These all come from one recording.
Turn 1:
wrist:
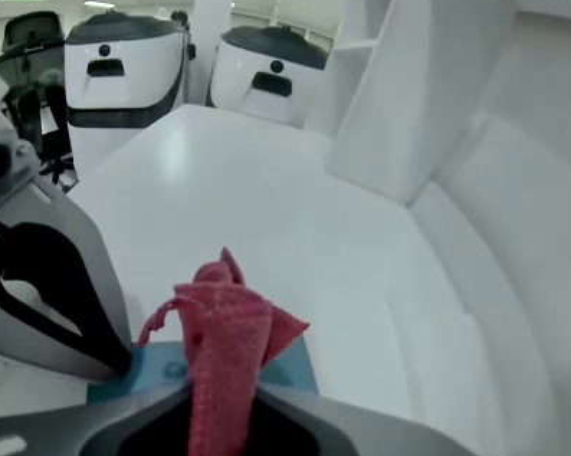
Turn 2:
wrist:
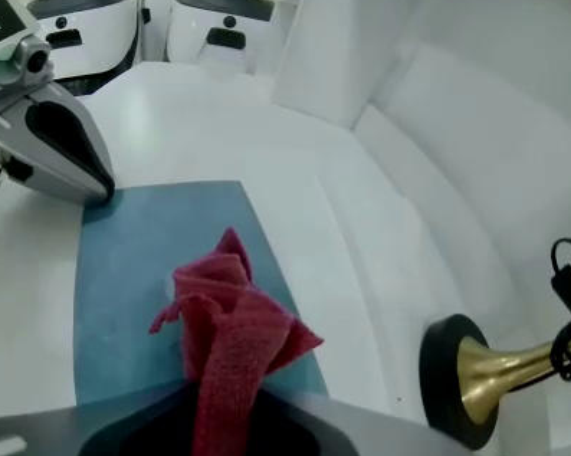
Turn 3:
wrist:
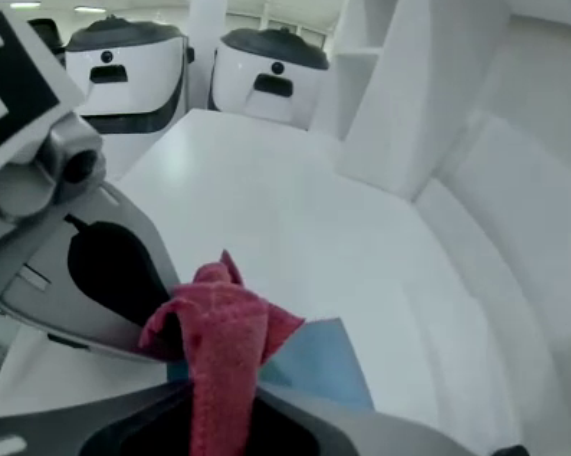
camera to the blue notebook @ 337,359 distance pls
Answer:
Approx. 15.5 cm
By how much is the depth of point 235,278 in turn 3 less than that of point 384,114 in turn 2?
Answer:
35.3 cm
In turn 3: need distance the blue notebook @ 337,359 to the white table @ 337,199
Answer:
Approx. 26.8 cm
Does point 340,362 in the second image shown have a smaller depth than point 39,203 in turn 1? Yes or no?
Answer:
No
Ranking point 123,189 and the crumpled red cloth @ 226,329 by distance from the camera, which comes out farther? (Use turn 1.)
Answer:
Point 123,189
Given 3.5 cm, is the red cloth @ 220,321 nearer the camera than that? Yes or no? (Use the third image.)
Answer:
No
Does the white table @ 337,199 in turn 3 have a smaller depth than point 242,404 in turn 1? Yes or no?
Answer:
No
